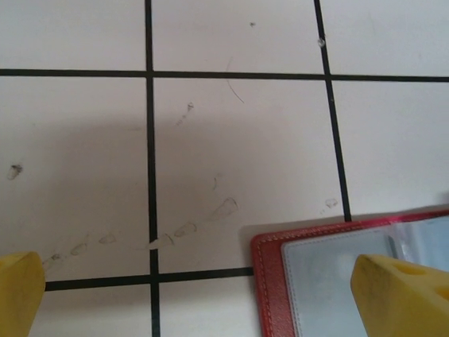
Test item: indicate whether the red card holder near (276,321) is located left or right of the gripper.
From what I can see, right.
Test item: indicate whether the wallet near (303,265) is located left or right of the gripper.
From what I can see, right.
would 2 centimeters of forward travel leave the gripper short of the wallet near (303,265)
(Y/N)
Y
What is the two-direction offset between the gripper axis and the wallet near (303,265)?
Move 2.1 inches right and 1.8 inches down.
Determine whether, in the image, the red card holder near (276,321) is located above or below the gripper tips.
The red card holder near (276,321) appears below the gripper tips in the image.
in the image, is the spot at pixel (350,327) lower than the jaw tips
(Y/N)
Y.
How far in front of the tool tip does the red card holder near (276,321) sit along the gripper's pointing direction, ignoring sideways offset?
Around 1.1 inches forward.
